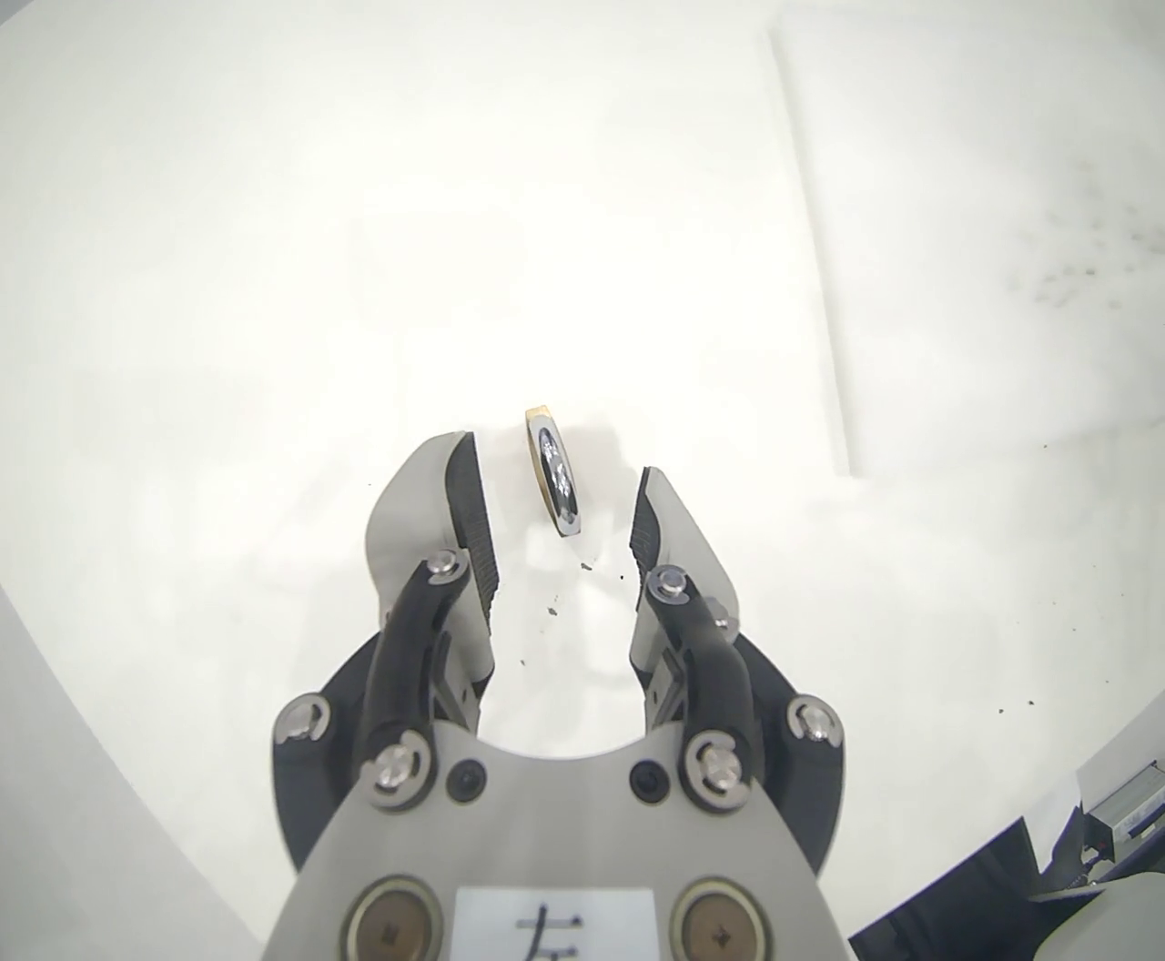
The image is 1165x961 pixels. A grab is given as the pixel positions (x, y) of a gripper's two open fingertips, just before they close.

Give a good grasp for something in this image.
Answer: [[510, 483], [594, 455]]

